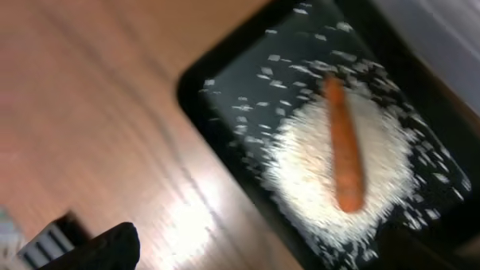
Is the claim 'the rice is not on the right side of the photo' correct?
No
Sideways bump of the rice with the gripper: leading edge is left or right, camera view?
Right
